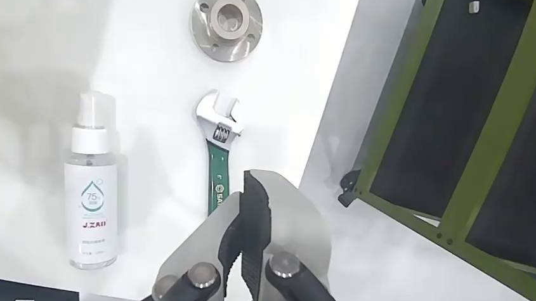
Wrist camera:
Actual length of the bottle, please.
(1) 28.5 cm
(2) 14.3 cm
Answer:
(2)
Depth to the bottle, please.
(1) 5.0 cm
(2) 50.3 cm
(3) 23.3 cm
(4) 10.8 cm
Answer:
(3)
